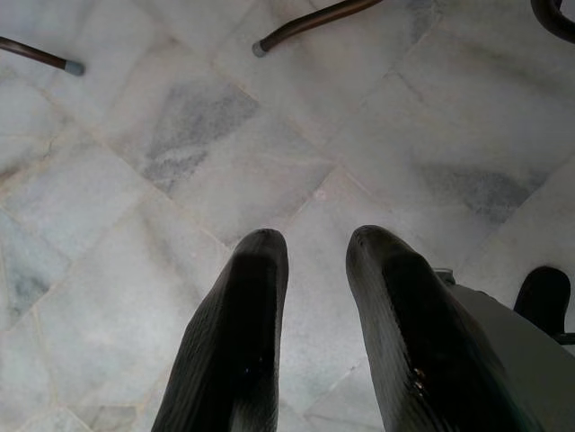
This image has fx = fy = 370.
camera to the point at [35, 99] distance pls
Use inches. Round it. ~30 inches
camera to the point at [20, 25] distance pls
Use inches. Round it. ~31 inches
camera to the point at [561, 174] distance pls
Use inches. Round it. ~24 inches
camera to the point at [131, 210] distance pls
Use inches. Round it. ~28 inches
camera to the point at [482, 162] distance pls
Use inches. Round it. ~25 inches
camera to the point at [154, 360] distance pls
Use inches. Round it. ~28 inches
